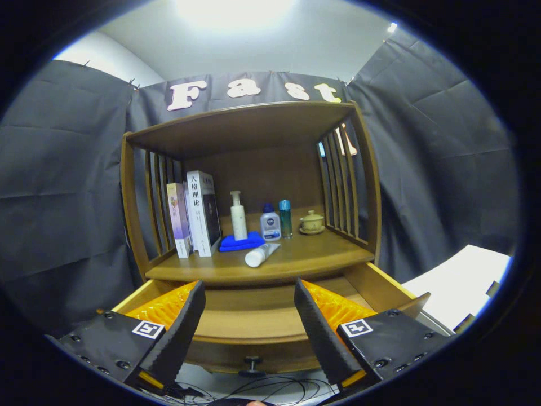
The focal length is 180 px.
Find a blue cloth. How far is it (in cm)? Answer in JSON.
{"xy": [254, 241], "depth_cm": 54.1}
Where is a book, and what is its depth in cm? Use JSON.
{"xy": [204, 221], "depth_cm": 49.7}
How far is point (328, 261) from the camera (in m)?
0.359
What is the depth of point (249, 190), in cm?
69.5
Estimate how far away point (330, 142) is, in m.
0.515
